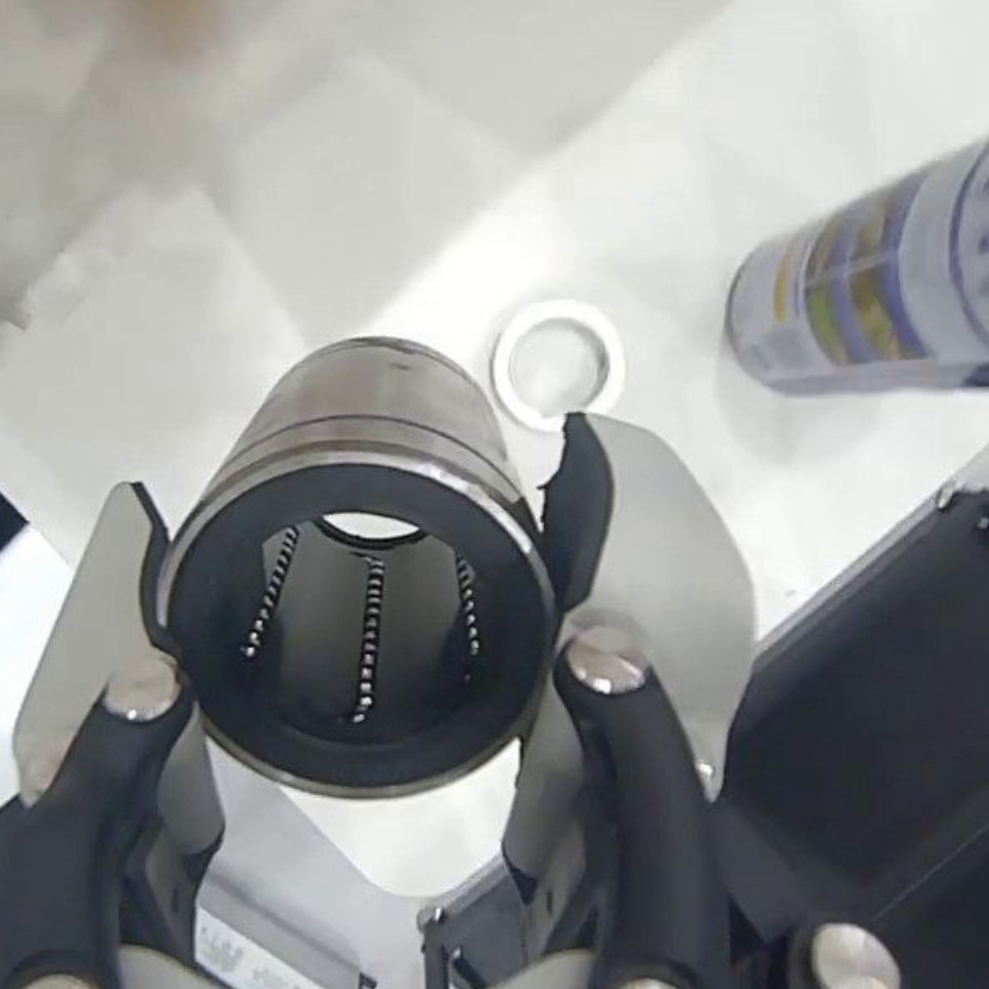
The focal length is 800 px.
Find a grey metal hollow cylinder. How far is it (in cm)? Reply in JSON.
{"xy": [357, 603], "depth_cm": 13.3}
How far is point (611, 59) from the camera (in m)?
0.29
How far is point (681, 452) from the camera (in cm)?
30.6
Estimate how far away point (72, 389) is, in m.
0.32
